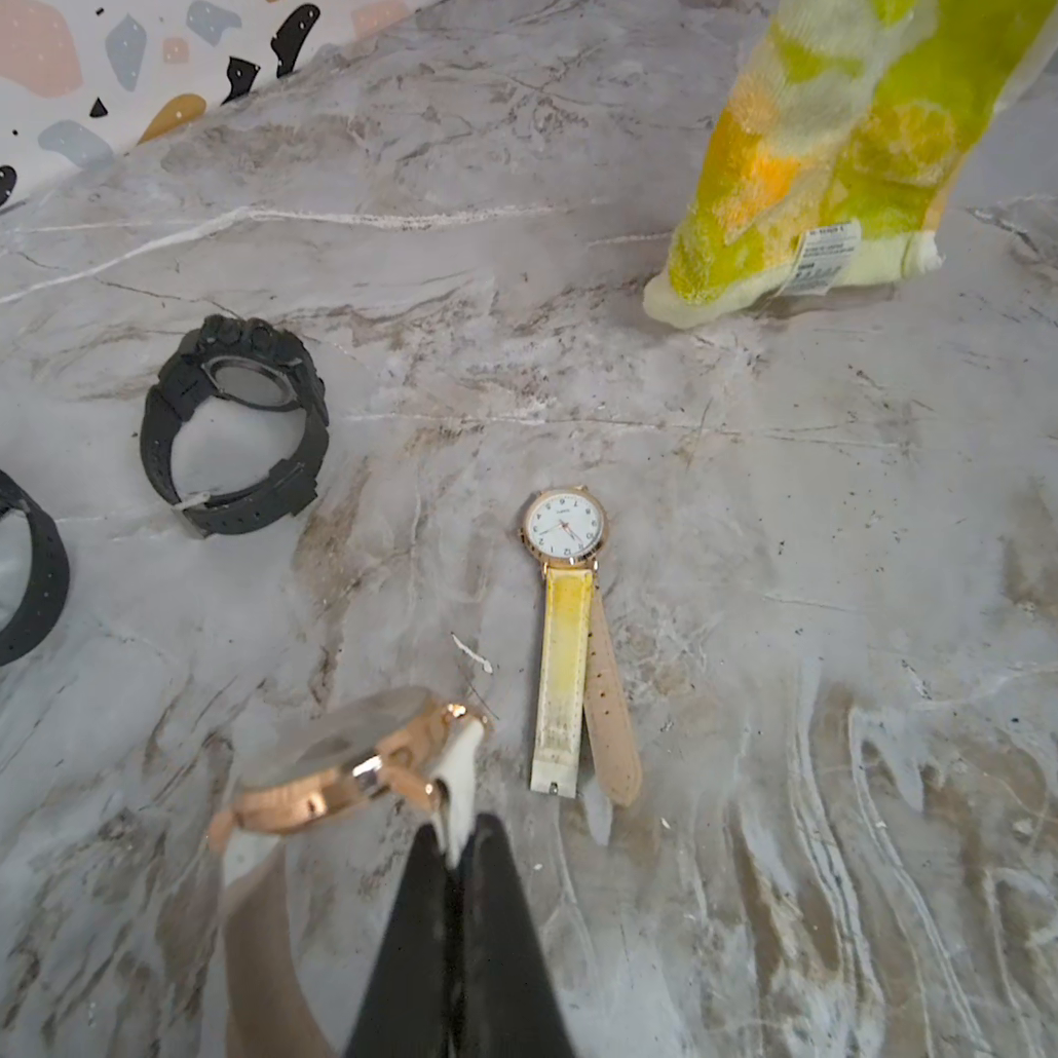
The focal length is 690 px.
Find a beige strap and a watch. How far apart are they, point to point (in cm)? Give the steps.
Beige strap: pixel (610, 726), depth: about 22.2 cm
Watch: pixel (247, 362), depth: about 27.3 cm
Difference in the image plane: about 17.6 cm
Depth difference = 27.3 - 22.2 = 5.1 cm
Distance = sqrt(difference in the image plane^2 + depth difference^2) = sqrt(17.6^2 + 5.1^2) = 18.3 cm
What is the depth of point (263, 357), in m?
0.272
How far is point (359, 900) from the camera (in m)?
0.201
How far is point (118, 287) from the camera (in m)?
0.372
